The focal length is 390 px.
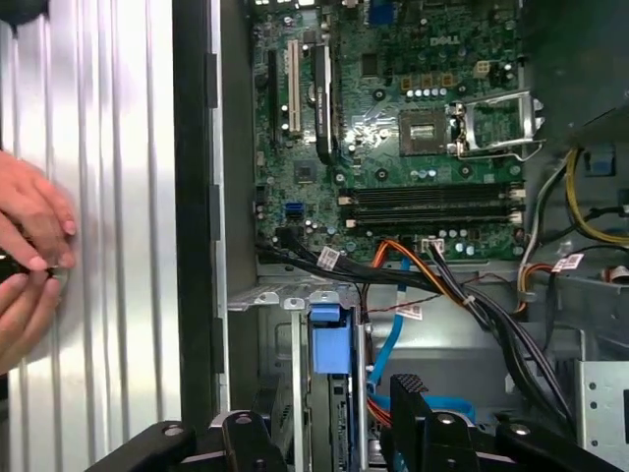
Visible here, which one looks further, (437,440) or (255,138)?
(255,138)

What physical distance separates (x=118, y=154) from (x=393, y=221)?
0.30 metres

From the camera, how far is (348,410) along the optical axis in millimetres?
232

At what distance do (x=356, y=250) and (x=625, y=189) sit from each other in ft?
0.81

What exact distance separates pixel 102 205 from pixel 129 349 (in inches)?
6.20

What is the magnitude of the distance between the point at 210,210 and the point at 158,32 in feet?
0.98

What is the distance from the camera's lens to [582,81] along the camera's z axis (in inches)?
10.41

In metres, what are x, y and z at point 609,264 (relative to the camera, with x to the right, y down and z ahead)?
(0.249, 0.020, 0.323)

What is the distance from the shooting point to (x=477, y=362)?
0.37m

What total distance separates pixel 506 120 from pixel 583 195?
0.319 ft

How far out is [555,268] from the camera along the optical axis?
28.5cm

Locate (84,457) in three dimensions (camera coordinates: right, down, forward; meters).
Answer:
(-0.246, 0.235, 0.416)

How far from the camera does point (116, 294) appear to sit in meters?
0.41

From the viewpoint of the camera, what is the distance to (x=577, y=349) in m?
0.27

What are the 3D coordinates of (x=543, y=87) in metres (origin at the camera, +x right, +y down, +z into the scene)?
(0.191, -0.126, 0.318)

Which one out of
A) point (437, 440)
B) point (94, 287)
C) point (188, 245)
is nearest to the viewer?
point (437, 440)

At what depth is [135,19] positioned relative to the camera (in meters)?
0.42

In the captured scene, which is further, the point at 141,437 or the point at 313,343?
the point at 313,343

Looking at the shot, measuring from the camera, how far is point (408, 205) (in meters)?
0.35

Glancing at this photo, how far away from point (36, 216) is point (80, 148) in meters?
0.09

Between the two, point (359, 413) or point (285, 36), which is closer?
point (359, 413)

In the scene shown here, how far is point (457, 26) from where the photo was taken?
0.35 metres

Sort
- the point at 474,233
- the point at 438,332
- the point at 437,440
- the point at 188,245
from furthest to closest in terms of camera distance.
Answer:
the point at 438,332 → the point at 474,233 → the point at 188,245 → the point at 437,440
